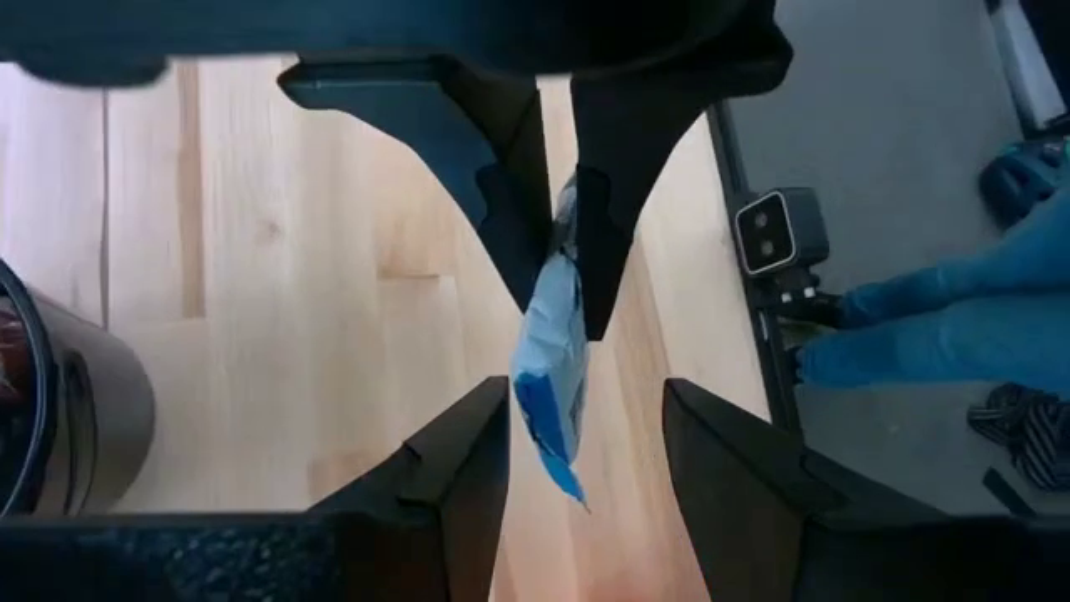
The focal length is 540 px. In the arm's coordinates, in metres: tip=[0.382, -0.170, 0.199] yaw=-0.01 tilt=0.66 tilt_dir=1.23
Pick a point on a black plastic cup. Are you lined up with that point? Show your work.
Black plastic cup: pixel (76, 435)
Going straight down, the gripper lands at: (589, 400)
Error right in the picture: about -0.137 m
Error up in the picture: about -0.004 m
Picture right, in the arm's axes = (cos(yaw), sin(yaw)) = (cos(-0.01), sin(-0.01)) = (1.000, -0.010)
Picture up, in the arm's axes = (-sin(yaw), cos(yaw)) = (0.010, 1.000)
Move = error right * picture right + error up * picture up = -0.137 * (1.000, -0.010) + (-0.004) * (0.010, 1.000) = (-0.137, -0.003) m
Goal = tip + move = (0.382, -0.170) + (-0.137, -0.003) = (0.245, -0.173) m
Length of the move = sqrt((-0.137)^2 + (-0.003)^2) = 0.137 m
Lined up (within 0.02 m)? 0.137 >= 0.02, so no
